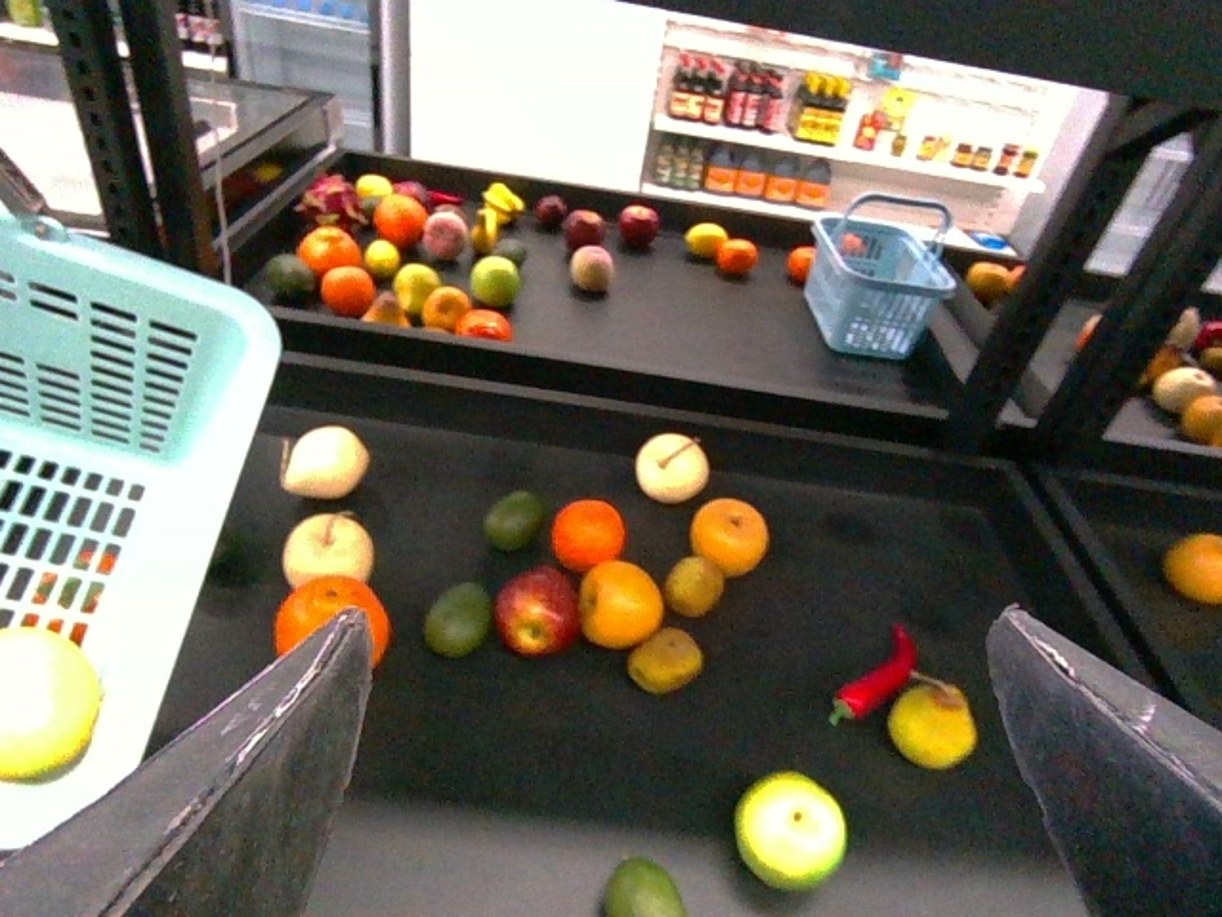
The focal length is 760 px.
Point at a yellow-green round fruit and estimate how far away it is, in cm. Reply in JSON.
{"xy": [791, 828], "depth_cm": 57.4}
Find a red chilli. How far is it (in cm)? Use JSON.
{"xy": [877, 675], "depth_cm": 75.3}
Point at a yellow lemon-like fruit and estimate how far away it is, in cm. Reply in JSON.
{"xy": [932, 726], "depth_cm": 67.6}
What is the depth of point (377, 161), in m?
1.66
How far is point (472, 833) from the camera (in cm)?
59.3
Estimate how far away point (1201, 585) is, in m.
0.94
